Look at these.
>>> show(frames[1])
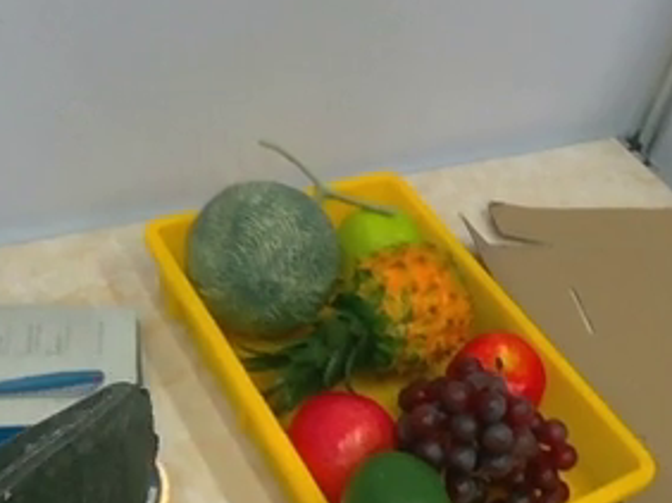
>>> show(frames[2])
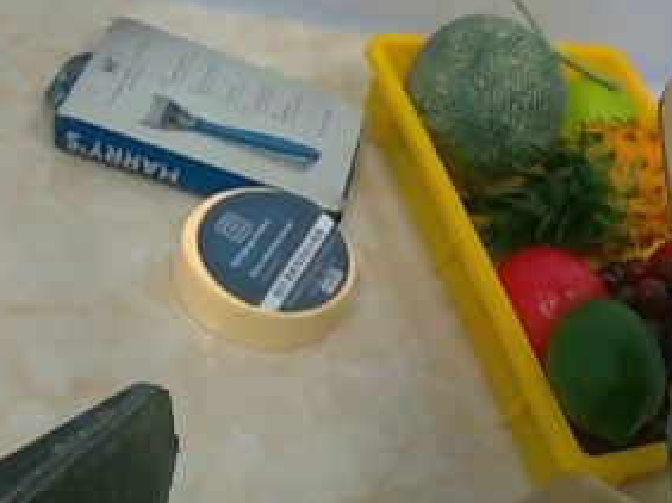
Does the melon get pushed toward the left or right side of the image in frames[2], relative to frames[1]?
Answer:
right
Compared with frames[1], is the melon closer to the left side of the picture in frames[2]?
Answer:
no
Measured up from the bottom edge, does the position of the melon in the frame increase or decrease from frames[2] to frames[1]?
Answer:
decrease
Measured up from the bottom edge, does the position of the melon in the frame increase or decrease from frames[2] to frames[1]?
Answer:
decrease
